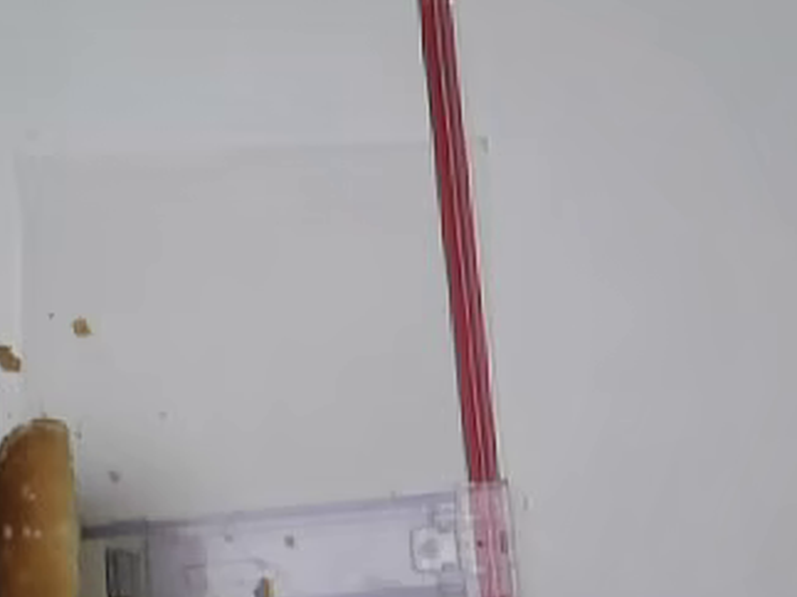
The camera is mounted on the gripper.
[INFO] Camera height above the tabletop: 15.0 in
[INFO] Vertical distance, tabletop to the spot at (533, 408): 0.0 in
